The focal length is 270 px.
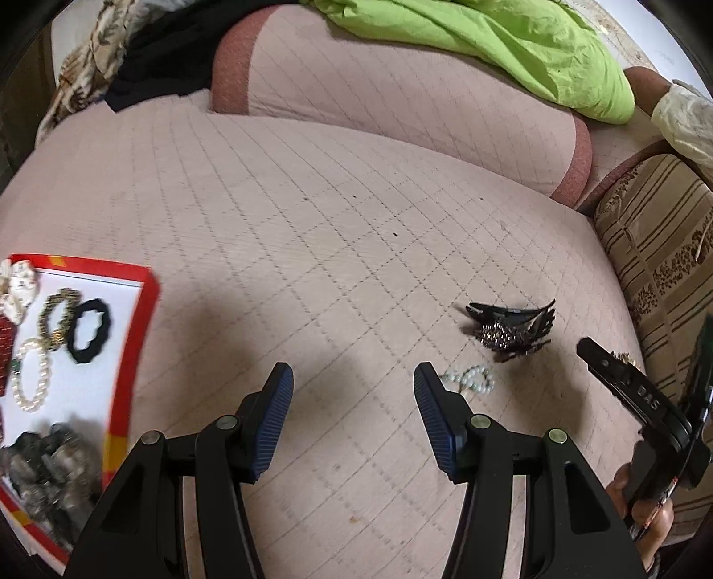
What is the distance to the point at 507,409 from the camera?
20.2 cm

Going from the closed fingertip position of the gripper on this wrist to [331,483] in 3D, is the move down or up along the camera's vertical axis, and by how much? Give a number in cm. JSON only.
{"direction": "down", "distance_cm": 8.7}

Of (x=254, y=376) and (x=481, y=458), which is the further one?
(x=254, y=376)

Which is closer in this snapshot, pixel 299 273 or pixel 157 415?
pixel 157 415

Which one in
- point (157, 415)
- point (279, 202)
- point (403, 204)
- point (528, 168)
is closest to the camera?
point (157, 415)

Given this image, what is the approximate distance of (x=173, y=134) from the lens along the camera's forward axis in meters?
0.294

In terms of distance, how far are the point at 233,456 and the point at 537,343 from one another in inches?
10.12

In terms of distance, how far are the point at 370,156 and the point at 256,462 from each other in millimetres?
363

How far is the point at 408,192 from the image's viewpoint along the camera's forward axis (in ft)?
1.014

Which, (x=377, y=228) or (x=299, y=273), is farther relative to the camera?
(x=377, y=228)

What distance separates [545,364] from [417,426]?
0.164 metres

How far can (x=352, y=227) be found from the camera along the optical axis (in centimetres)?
26.1

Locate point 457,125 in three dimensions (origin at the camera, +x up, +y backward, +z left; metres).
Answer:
(0.291, -0.374, -0.172)

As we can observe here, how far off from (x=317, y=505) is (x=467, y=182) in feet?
1.391

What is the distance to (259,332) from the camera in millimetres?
192

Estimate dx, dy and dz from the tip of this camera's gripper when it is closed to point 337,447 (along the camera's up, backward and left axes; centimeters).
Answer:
(-6.5, -3.4, 1.2)

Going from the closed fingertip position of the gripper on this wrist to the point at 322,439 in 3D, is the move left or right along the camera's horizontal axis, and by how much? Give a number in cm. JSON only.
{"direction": "left", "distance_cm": 2.2}

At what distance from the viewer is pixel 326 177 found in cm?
29.2

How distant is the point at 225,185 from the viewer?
25.7 centimetres

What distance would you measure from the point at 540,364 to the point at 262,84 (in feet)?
1.814

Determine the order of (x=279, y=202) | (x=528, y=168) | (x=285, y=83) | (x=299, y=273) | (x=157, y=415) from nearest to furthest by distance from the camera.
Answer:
(x=157, y=415) < (x=299, y=273) < (x=279, y=202) < (x=285, y=83) < (x=528, y=168)

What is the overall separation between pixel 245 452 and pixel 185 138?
419 mm

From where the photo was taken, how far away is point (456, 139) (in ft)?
1.290

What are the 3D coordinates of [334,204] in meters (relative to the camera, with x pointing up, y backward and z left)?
(0.097, -0.272, 0.021)

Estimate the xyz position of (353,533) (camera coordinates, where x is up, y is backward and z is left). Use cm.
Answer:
(-15.8, -13.3, 0.1)

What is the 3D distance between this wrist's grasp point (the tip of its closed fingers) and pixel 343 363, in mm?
66

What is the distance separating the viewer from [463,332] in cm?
23.0
